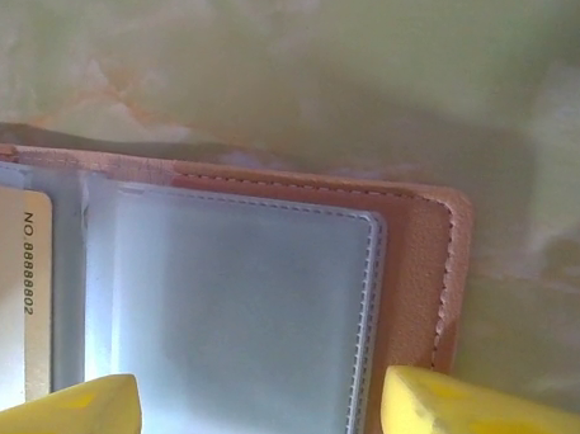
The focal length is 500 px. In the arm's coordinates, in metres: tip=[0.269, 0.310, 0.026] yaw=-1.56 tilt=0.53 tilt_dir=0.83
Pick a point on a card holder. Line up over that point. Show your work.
Card holder: at (258, 297)
Where the gripper would land: (281, 371)
Offset right in the picture ≈ -0.005 m
Offset up in the picture ≈ 0.015 m
Picture right, in the arm's axes = (cos(yaw), sin(yaw)) = (cos(-1.56), sin(-1.56)) = (0.011, -1.000)
Picture up, in the arm's axes = (-sin(yaw), cos(yaw)) = (1.000, 0.011)
Move = offset right * picture right + offset up * picture up = -0.005 * (0.011, -1.000) + 0.015 * (1.000, 0.011) = (0.015, 0.005) m
Target = tip + move = (0.269, 0.310) + (0.015, 0.005) = (0.284, 0.315) m
Distance to move = sqrt(0.015^2 + 0.005^2) = 0.016 m
Lined up to begin with (within 0.02 m)? 0.016 < 0.02, so yes
